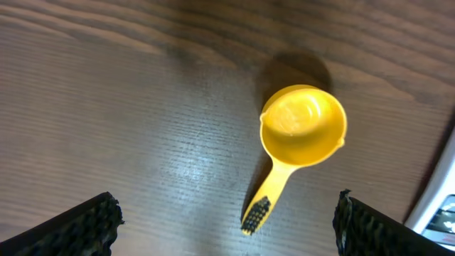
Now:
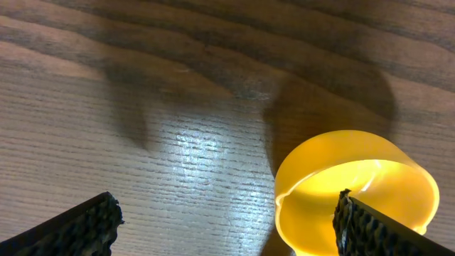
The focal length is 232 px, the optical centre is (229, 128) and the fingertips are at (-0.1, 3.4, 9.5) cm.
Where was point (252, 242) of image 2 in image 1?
[245, 171]
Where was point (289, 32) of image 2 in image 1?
[269, 33]
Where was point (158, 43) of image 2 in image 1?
[198, 36]
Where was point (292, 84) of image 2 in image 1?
[271, 62]
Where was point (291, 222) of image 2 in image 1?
[270, 142]
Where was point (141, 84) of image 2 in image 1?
[185, 59]
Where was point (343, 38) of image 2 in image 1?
[298, 38]
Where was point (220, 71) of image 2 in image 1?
[231, 53]
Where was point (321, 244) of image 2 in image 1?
[288, 159]
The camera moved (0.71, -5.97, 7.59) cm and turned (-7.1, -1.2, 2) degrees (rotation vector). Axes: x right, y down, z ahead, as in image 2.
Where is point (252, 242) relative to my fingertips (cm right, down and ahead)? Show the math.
In image 1: (245, 171)
Lens distortion: small
Without the rotation = (245, 171) rotated by (7.1, 1.2, -2) degrees = (251, 141)
Shift in y = 141 - 242 = -101 px
Pixels from centre = 141 - 128 = 13 px
Depth = (focal length · move down - pixels from centre · move ahead) / shift = (232 · (-5.97) - 13 · 7.59) / (-101) = (-1385.04 - 98.67) / (-101) = -1483.71 / (-101) = 14.7 cm
Right of the camera = (x - centre x) · depth / focal length = (252 - 229) · 14.7 / 232 = 1.5 cm
Down from the camera = (y - centre y) · depth / focal length = (242 - 128) · 14.7 / 232 = 7.2 cm
From the fingertips = (right, down, depth) - fingertips = (1.5, 7.2, 14.7) - (-0.1, 3.4, 9.5) = (1.6, 3.8, 5.2) cm
Between the fingers? no
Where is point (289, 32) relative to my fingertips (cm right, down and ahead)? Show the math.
In image 1: (269, 33)
Lens distortion: small
Without the rotation = (269, 33) rotated by (7.1, 1.2, -2) degrees = (273, -5)
Shift in y = -5 - 32 = -37 px
Pixels from centre = -5 - 128 = -133 px
Depth = (focal length · move down - pixels from centre · move ahead) / shift = (232 · (-5.97) - (-133) · 7.59) / (-37) = (-1385.04 - (-1009.47)) / (-37) = -375.57 / (-37) = 10.2 cm
Right of the camera = (x - centre x) · depth / focal length = (289 - 229) · 10.2 / 232 = 2.6 cm
Down from the camera = (y - centre y) · depth / focal length = (32 - 128) · 10.2 / 232 = -4.2 cm
From the fingertips = (right, down, depth) - fingertips = (2.6, -4.2, 10.2) - (-0.1, 3.4, 9.5) = (2.7, -7.6, 0.7) cm
Between the fingers? no
